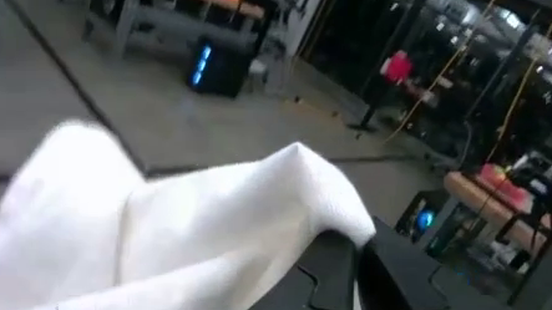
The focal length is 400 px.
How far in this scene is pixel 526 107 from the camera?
4.268 m

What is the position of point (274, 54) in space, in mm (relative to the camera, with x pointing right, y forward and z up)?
(-1, 6005, 1480)

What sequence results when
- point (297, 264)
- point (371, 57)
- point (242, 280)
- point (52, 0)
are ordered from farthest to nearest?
1. point (371, 57)
2. point (52, 0)
3. point (242, 280)
4. point (297, 264)

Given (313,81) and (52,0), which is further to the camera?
(313,81)

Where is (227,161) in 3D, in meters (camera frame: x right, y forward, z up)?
(-0.342, 2.983, -0.047)

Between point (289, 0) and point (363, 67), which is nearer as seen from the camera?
point (289, 0)

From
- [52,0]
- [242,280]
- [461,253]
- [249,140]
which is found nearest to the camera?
[242,280]

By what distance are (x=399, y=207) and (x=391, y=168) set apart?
93.0 cm

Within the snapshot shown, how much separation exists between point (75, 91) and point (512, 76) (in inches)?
170.91

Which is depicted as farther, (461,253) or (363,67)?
(363,67)

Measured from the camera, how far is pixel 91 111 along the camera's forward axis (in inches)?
109.34

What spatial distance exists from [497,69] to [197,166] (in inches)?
145.54

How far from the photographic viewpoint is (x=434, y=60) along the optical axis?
194.98 inches

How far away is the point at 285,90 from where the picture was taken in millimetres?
5214

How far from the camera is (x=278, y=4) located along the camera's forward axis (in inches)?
165.56

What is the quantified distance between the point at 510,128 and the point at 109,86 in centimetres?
413.1

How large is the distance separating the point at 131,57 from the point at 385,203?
2680 millimetres

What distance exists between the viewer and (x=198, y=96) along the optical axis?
382.6 centimetres

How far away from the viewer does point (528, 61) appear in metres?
4.246

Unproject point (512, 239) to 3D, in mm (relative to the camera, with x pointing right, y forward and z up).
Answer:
(1076, 1713, -385)

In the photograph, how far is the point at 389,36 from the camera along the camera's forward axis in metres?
5.427

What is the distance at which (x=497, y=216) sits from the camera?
177.4cm

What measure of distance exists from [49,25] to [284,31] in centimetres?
309.6
